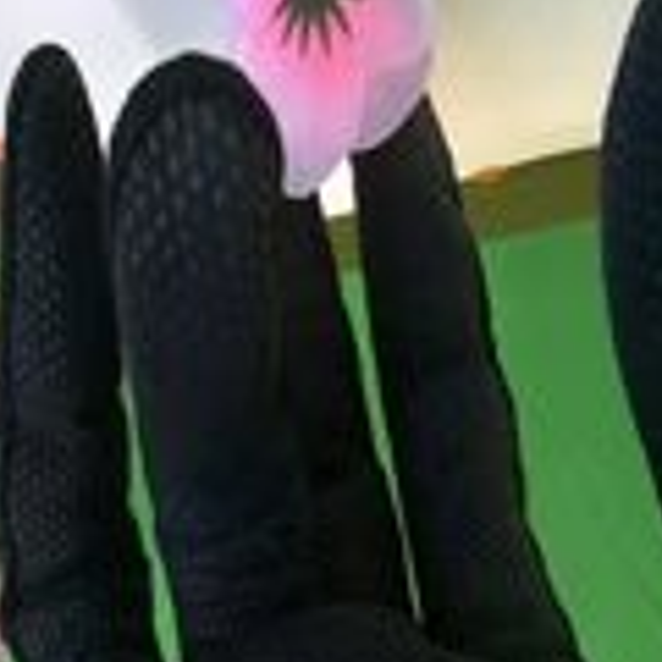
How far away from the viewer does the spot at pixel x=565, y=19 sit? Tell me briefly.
Looks like 18.6 cm.
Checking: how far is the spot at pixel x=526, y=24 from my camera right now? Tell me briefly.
It's about 18.5 cm away.
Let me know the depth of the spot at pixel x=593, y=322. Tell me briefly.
Maybe 63.8 cm.
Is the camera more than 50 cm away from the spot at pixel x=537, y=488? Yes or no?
Yes.
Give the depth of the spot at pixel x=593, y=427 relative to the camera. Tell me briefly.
63.1 cm, roughly.
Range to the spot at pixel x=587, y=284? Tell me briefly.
Roughly 64.1 cm from the viewpoint.
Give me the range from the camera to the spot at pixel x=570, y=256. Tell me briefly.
The depth is 64.8 cm.
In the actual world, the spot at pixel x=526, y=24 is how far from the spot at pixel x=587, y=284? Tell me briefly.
About 49.8 cm, straight-line.
